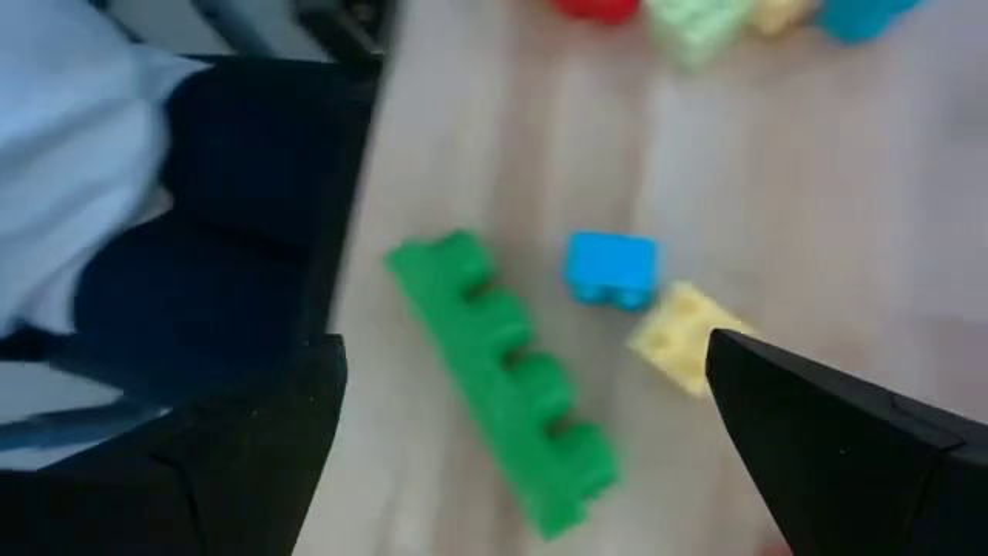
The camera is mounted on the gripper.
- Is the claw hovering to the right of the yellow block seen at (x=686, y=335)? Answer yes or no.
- No
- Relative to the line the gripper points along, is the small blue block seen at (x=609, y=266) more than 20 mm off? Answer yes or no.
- Yes
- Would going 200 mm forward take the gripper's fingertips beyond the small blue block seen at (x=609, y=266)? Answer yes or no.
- Yes
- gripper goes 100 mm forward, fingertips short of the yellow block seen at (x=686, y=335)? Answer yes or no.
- No
